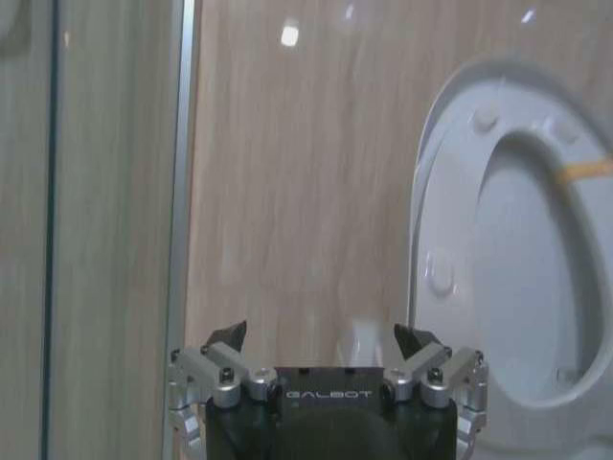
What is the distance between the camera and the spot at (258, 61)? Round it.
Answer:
Roughly 70 centimetres from the viewpoint.
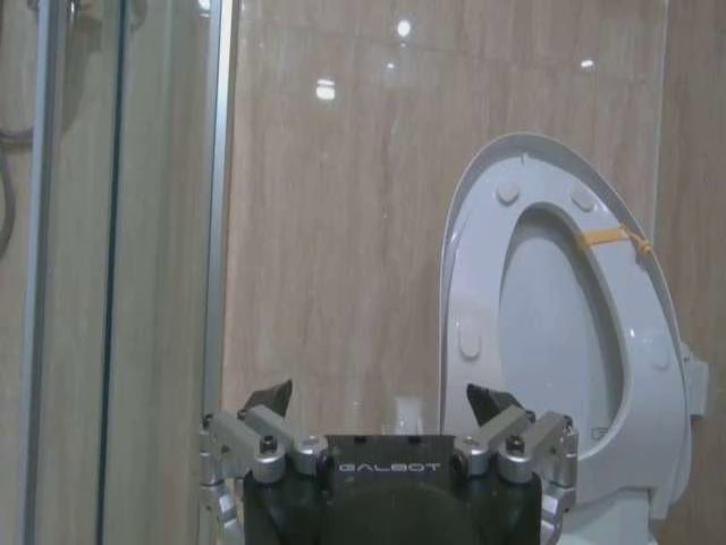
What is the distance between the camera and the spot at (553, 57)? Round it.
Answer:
Roughly 91 centimetres from the viewpoint.
